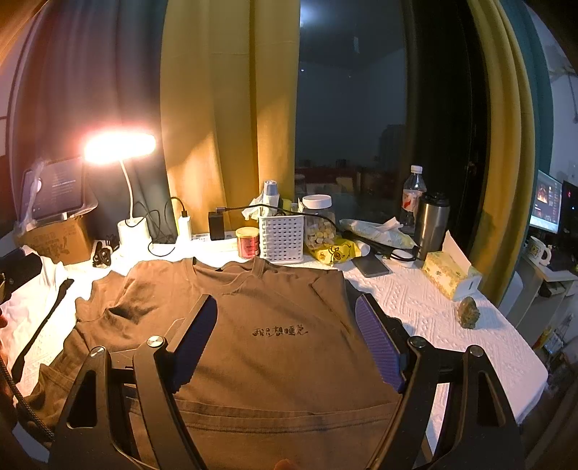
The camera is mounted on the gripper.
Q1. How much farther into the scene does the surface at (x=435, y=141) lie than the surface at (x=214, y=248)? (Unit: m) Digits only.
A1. 0.188

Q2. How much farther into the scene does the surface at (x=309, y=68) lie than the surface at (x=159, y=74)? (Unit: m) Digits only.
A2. 0.199

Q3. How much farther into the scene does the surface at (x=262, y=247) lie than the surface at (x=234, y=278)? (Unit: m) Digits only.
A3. 0.074

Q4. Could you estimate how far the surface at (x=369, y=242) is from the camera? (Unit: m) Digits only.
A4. 0.499

